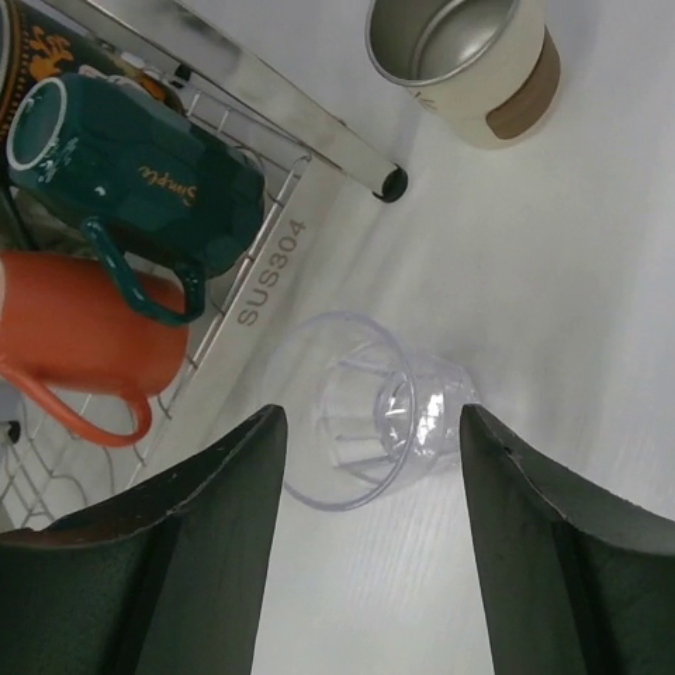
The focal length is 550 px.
For the next grasp on the orange mug at x=42, y=319, shift left or shift right?
A: right
B: left
-> B
Please estimate how far the dark mug at x=2, y=45 lies ahead of the gripper tips along its pointing axis.
A: 43.7 cm
B: 21.7 cm
C: 88.0 cm
-> B
Which side of the fingers is the dark mug at x=2, y=45 on, and how far over?
A: right 19.3 cm
B: left 19.3 cm
-> B
How far ahead along the tool axis is the teal mug at x=152, y=189 from the TCP?
A: 15.1 cm
B: 31.2 cm
C: 21.7 cm
-> A
Right or left: which way to slide the gripper toward the teal mug at x=152, y=189?
A: right
B: left
-> B
Tell me whether the jaws would still fall short of the orange mug at x=42, y=319 once pushed 20 cm along their axis.
A: Yes
B: No
-> B
